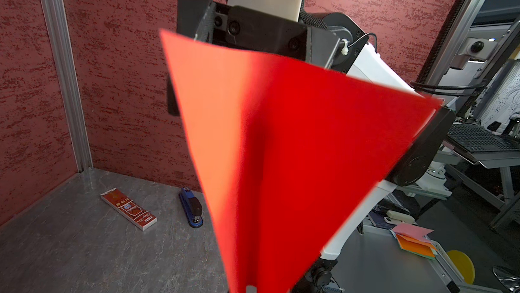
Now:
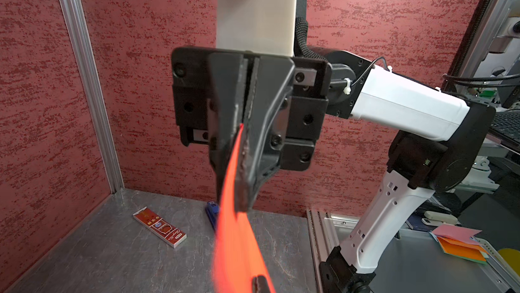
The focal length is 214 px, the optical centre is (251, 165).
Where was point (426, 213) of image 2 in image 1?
[388, 212]
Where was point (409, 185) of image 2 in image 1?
moved
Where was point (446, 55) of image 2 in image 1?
[415, 65]
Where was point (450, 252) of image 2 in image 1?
[405, 248]
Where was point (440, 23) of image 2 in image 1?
[412, 35]
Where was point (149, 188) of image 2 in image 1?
[120, 170]
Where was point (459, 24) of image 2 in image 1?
[428, 38]
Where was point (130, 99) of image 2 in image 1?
[105, 73]
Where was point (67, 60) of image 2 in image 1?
[34, 20]
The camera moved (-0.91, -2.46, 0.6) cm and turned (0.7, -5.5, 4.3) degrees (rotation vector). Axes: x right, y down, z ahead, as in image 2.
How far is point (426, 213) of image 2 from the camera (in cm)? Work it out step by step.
Same point in image 1: (388, 212)
Lens distortion: small
Corrected for the turn = (388, 212) rotated by (-0.7, 5.5, -4.3) degrees = (423, 206)
Shift in y = 206 - 213 = -7 px, too small to triangulate
Depth ~ 76.4 cm
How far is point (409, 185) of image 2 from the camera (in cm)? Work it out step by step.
Same point in image 1: it moved, so can't triangulate
Depth ~ 35.0 cm
